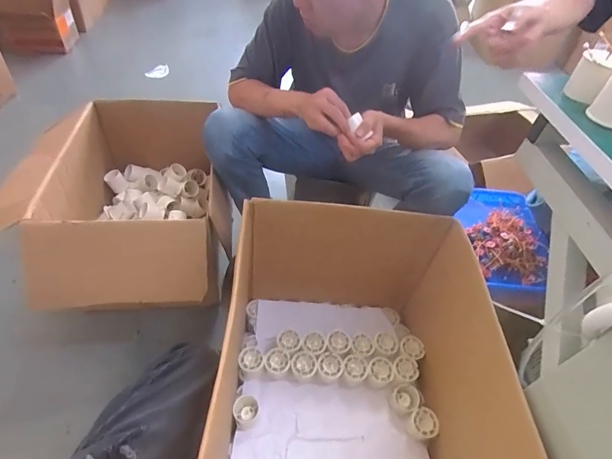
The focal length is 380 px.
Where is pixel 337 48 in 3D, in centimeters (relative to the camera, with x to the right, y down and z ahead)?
(6.8, -39.9, 83.5)

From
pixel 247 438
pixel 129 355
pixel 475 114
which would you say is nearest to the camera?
pixel 247 438

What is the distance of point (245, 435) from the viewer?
747 millimetres

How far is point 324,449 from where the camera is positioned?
0.746 meters

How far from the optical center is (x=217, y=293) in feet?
3.391

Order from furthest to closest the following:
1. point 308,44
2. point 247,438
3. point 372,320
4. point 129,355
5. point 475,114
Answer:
point 475,114, point 129,355, point 372,320, point 308,44, point 247,438

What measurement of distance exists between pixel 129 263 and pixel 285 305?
37.6 cm

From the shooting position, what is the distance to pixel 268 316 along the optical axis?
0.926 meters

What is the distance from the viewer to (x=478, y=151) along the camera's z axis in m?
1.696

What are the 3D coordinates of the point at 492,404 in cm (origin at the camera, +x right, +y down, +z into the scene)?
(36.6, 34.4, 75.1)

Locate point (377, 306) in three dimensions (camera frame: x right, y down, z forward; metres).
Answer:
(0.180, 0.194, 0.955)

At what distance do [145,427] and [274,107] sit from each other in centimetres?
66.3

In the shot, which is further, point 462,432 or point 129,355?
point 129,355

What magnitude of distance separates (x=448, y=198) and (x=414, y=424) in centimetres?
47.0

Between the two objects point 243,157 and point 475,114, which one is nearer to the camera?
point 243,157

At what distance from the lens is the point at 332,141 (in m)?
1.045

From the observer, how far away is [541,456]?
0.680m

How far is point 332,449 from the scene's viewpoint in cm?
74.5

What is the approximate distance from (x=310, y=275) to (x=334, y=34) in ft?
1.749

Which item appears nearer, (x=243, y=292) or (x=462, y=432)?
(x=462, y=432)

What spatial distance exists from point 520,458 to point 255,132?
2.691ft

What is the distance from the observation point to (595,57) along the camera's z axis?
0.495m

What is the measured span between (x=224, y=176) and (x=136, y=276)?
0.978ft
